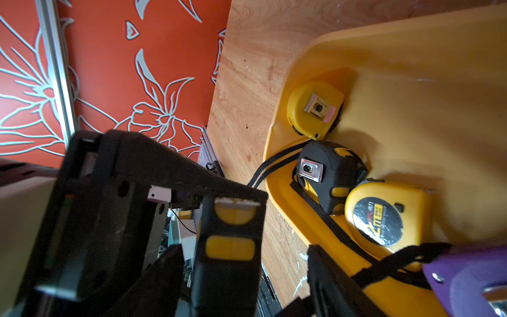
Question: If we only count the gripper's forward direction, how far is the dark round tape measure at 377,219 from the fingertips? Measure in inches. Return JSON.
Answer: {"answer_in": 1.7}

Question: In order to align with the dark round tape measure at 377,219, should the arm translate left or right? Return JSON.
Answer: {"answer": "right"}

